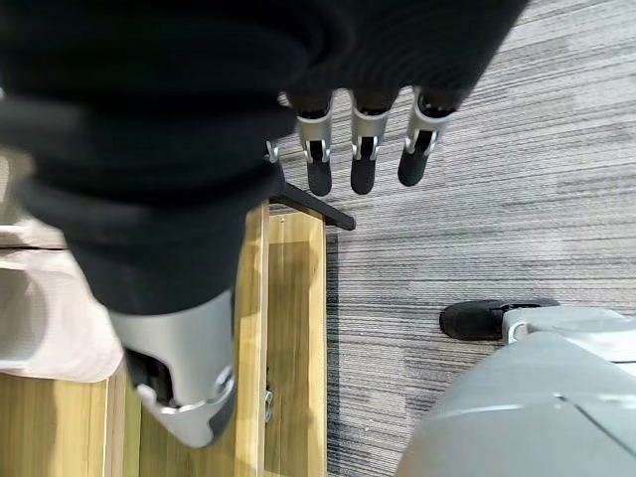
Operator: How far does the camera sit from the spot at pixel x=32, y=293? In inches, please. Answer in a sentence.
Robot: In this image, the depth of the spot at pixel x=32, y=293 is roughly 10.0 in.
Operator: The spot at pixel x=479, y=87 closer than 40 in to the lens? Answer yes or no.
Robot: Yes.
Operator: Quick check: how far is the spot at pixel x=32, y=293 from the spot at pixel x=332, y=269? In inches, please. Answer in a sentence.
Robot: The distance separating the spot at pixel x=32, y=293 and the spot at pixel x=332, y=269 is roughly 19.7 in.
Operator: the depth at the spot at pixel x=518, y=139? In inches, please. Answer in a sentence.
Robot: The range from the camera to the spot at pixel x=518, y=139 is 20.8 in.
Operator: What depth does the camera see the spot at pixel x=499, y=376 at? In inches, please. Answer in a sentence.
Robot: The depth at the spot at pixel x=499, y=376 is 5.5 in.
Operator: Estimate the distance from the camera to the spot at pixel x=544, y=436. In inches, please. Answer in a sentence.
Robot: The distance between the lens and the spot at pixel x=544, y=436 is 3.5 in.
Operator: What's the length of the vector from the spot at pixel x=226, y=368 to the spot at pixel x=544, y=436? In inches, please. Answer in a sentence.
Robot: distance from the spot at pixel x=226, y=368 to the spot at pixel x=544, y=436 is roughly 3.7 in
